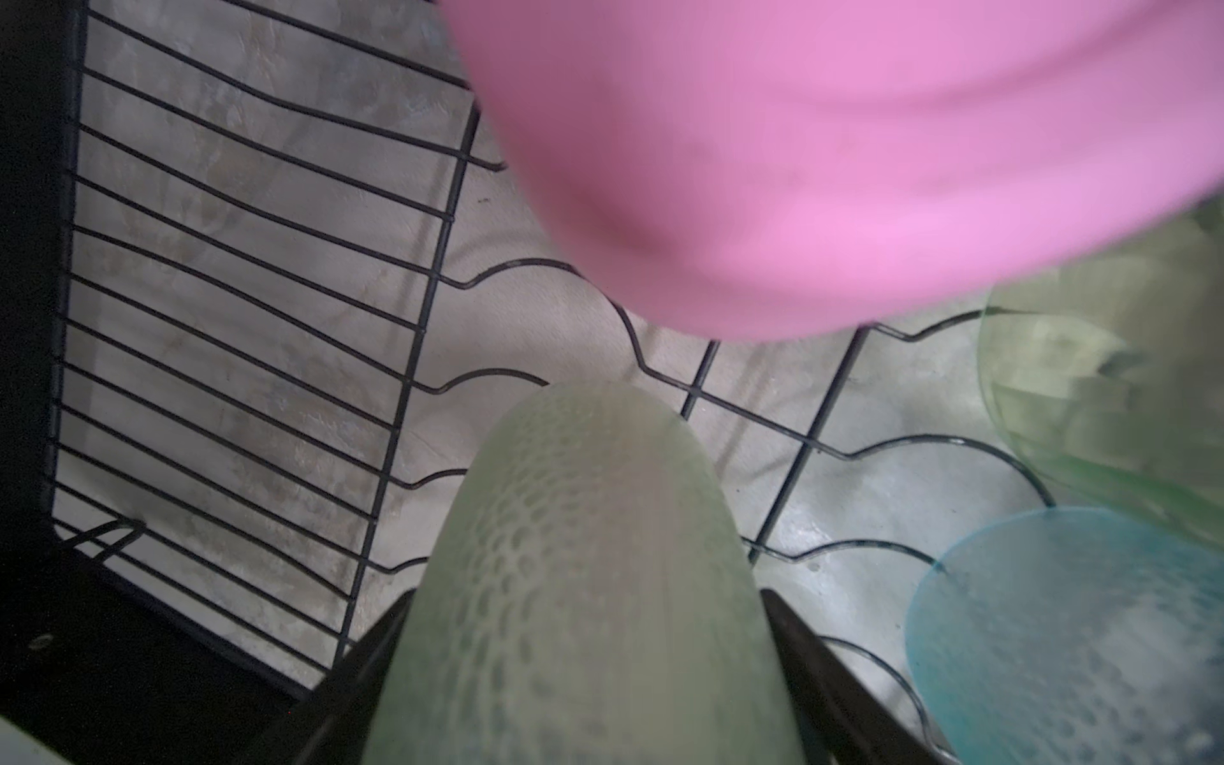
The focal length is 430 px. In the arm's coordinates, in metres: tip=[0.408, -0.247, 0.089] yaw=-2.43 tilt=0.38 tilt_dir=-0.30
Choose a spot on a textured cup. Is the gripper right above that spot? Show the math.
Textured cup: pixel (1064, 623)
Going straight down, the gripper lands at: (619, 491)
Gap right in the picture ~ 0.105 m
Gap up in the picture ~ -0.002 m
Picture right, in the arm's axes = (cos(yaw), sin(yaw)) = (cos(-2.43), sin(-2.43)) = (-0.757, -0.653)
Picture up, in the arm's axes = (-sin(yaw), cos(yaw)) = (0.653, -0.757)
Move = gap right * picture right + gap up * picture up = 0.105 * (-0.757, -0.653) + (-0.002) * (0.653, -0.757) = (-0.081, -0.067) m
New position = tip + move = (0.408, -0.247) + (-0.081, -0.067) = (0.327, -0.314) m
Distance to move = sqrt((-0.081)**2 + (-0.067)**2) = 0.105 m
Lined up (within 0.02 m)? 0.105 >= 0.02, so no
